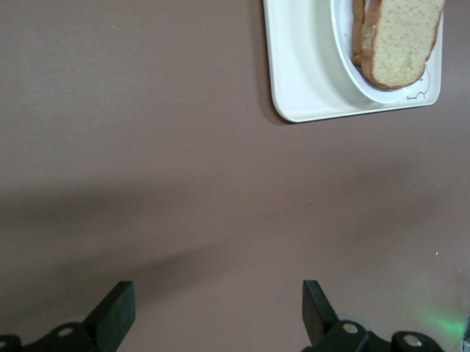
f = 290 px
**If the end effector should aim straight at the tray at [312, 88], what in-plane move is needed, in metres?**
0.104 m right; 0.159 m up

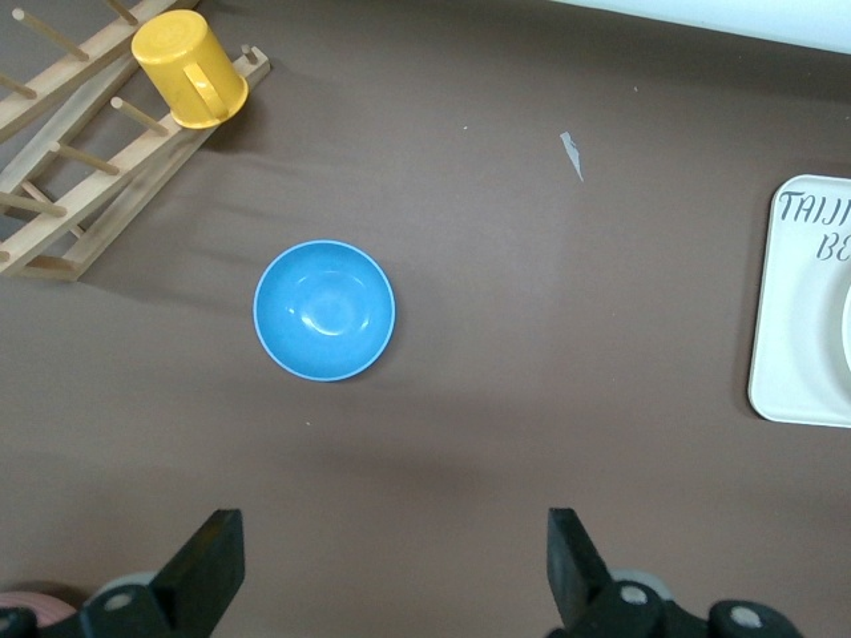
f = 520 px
**If the end effector should aim straight at the blue bowl at [323, 298], what in-plane move is needed, in metres?**
0.098 m left; 0.057 m up

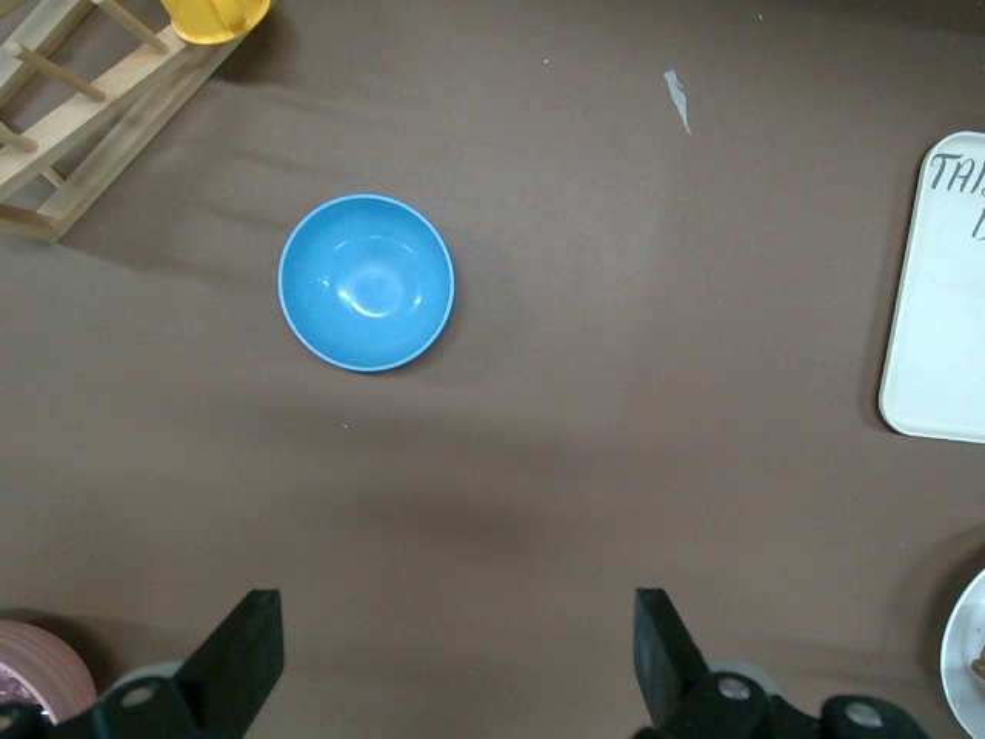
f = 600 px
**If the end effector should aim straight at the blue bowl at [367, 276], what in-plane move is needed, in metres?**
0.098 m left; 0.116 m up

